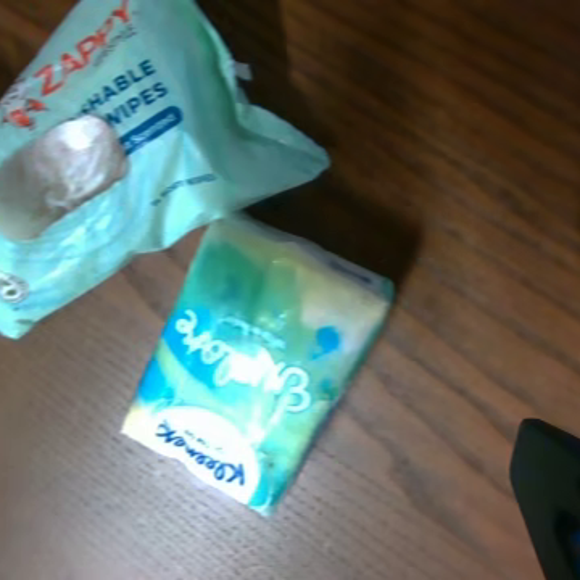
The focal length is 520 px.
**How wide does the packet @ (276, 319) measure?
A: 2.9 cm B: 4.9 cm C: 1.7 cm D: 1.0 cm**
B

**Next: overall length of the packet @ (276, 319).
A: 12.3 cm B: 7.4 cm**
B

